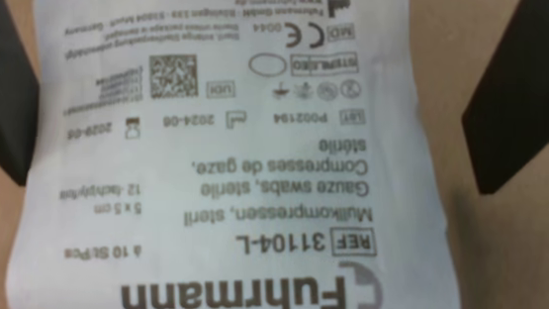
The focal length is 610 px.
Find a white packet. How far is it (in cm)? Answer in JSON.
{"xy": [233, 226], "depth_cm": 9.6}
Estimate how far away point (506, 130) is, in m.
0.106
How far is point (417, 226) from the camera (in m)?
0.101
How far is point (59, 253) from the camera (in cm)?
9.8
